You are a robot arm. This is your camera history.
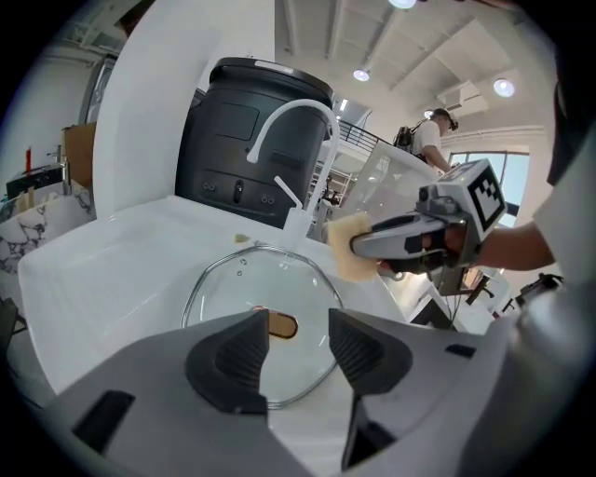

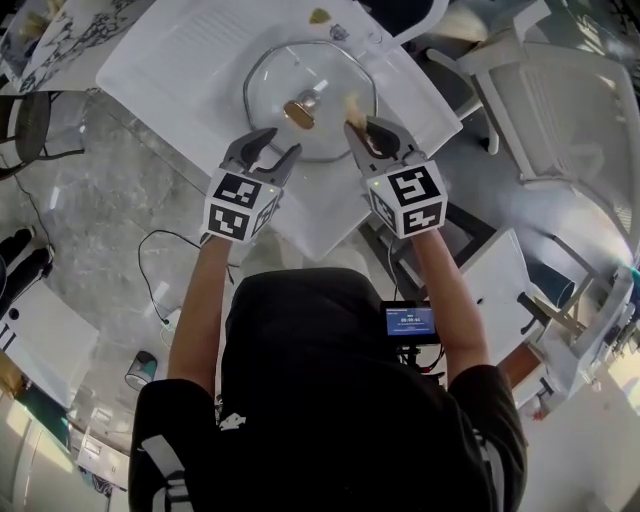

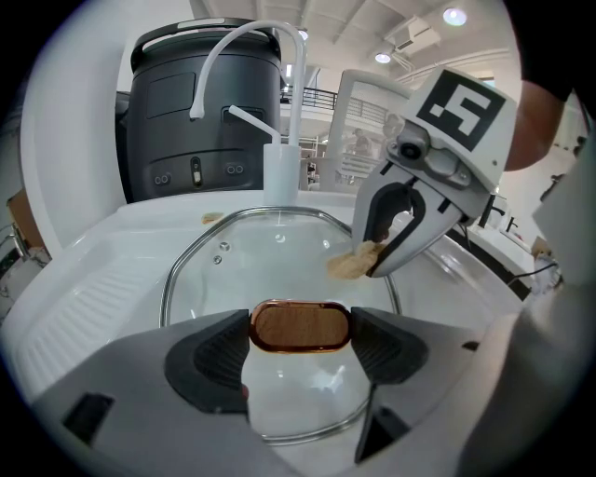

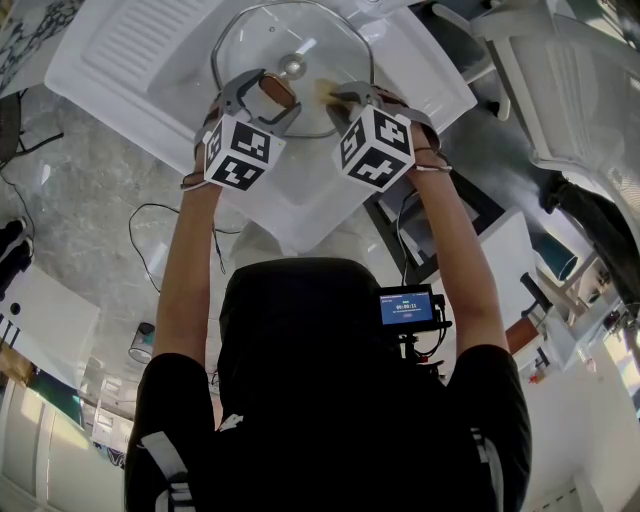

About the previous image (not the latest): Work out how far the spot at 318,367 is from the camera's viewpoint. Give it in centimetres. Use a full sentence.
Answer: The camera's distance to the spot at 318,367 comes out to 17.2 centimetres.
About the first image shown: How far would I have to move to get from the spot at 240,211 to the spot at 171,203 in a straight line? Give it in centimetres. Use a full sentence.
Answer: Taking depth into account, the spot at 240,211 and the spot at 171,203 are 25.3 centimetres apart.
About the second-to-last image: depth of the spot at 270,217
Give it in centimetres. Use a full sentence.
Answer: The photo places the spot at 270,217 at a depth of 21.4 centimetres.
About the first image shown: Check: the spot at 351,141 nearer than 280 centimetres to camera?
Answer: no
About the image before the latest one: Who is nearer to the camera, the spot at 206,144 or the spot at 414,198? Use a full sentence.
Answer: Of the spot at 206,144 and the spot at 414,198, the lower depth value goes to the spot at 414,198.
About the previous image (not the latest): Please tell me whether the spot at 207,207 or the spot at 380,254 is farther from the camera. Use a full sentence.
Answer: Of the pair the spot at 207,207 and the spot at 380,254, the one farther out is the spot at 207,207.
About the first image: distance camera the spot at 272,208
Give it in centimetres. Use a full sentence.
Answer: The camera is separated from the spot at 272,208 by 55.5 centimetres.
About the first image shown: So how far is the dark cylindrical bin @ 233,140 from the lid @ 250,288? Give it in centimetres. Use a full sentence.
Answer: In the real scene, the dark cylindrical bin @ 233,140 and the lid @ 250,288 are separated by 50.2 centimetres, point to point.
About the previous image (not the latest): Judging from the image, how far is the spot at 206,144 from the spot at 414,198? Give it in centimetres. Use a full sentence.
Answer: The real-world distance between the spot at 206,144 and the spot at 414,198 is approximately 49.6 centimetres.
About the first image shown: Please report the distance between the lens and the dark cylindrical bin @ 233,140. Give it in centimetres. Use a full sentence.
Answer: By my estimate, the dark cylindrical bin @ 233,140 is 41.8 centimetres from the camera.
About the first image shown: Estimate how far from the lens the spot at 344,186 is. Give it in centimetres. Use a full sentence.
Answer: The spot at 344,186 has a depth from the camera of 537.8 centimetres.
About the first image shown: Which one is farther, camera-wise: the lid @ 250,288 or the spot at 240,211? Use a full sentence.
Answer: Comparing the spot at 240,211 and the lid @ 250,288, the more distant object is the spot at 240,211.
